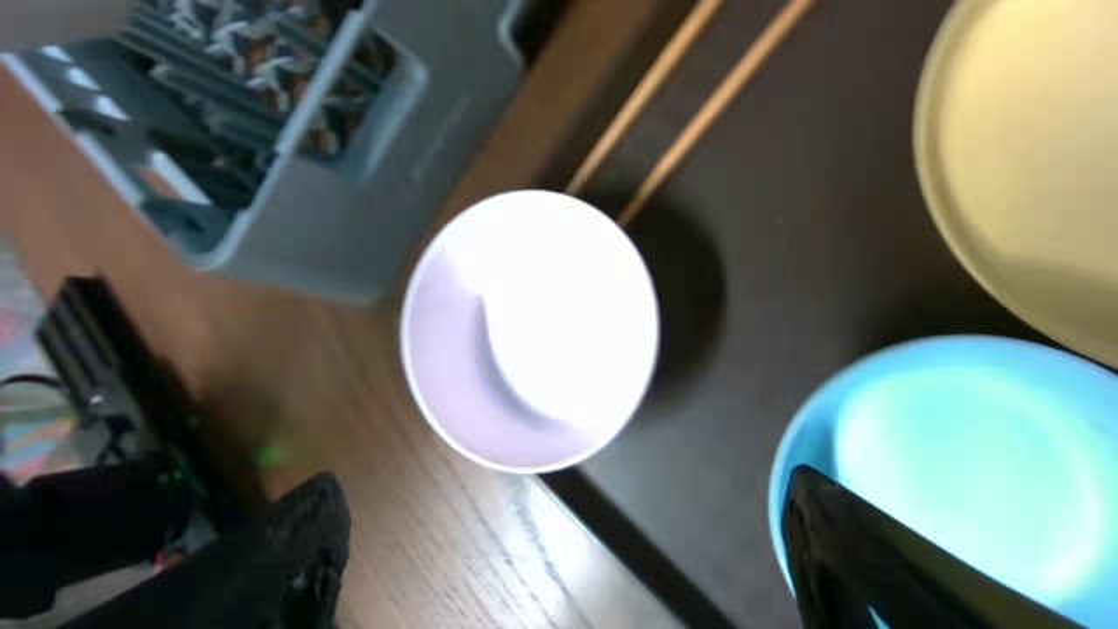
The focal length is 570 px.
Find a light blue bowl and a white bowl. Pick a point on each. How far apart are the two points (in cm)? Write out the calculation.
Light blue bowl: at (961, 427), depth ≈ 21.4 cm
White bowl: at (530, 322), depth ≈ 28.8 cm
Gap in the image plane ≈ 17.2 cm
Depth gap = 28.8 − 21.4 = 7.4 cm
Distance = √(gap in the image plane² + depth gap²) = √(17.2² + 7.4²) = 18.7 cm
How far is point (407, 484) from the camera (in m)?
0.32
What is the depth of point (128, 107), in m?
0.35
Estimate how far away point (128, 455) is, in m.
0.37
